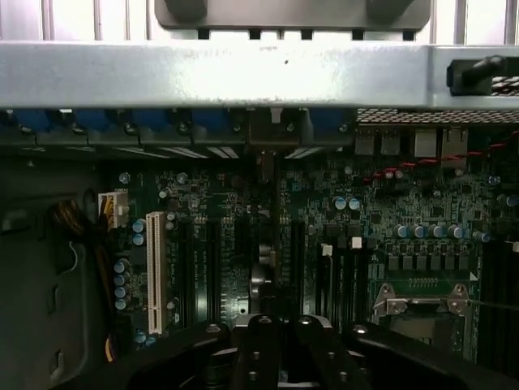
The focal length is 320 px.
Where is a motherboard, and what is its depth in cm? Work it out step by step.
Location: (355, 233)
Edge pixels: (117, 255), (488, 244)
Span in pixels = sqrt((488 - 117)^2 + (255 - 244)^2) = 371 px
Physical span: about 27.7 cm
Distance = focal length * physical span / span in pixels = 320 * 27.7 / 371 = 23.9 cm
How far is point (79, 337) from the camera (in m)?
0.20
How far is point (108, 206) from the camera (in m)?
0.20
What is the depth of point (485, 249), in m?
0.24
